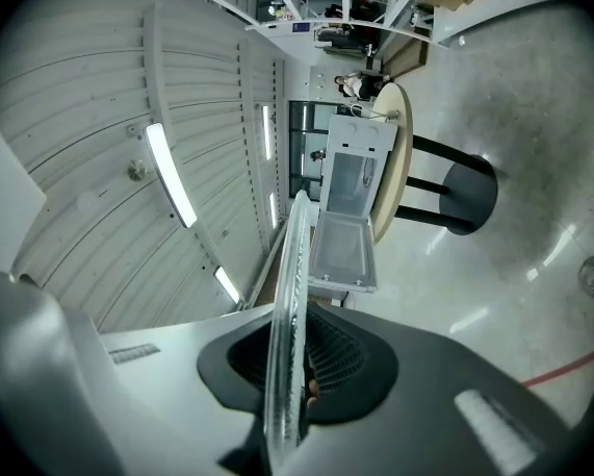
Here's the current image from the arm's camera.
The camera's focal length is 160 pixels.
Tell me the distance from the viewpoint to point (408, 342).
~5.5 cm.
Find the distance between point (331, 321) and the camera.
~8.0 cm.
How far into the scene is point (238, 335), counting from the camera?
~6.6 cm.
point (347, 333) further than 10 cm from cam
No.
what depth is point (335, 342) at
~7.5 cm.
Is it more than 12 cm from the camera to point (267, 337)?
No.
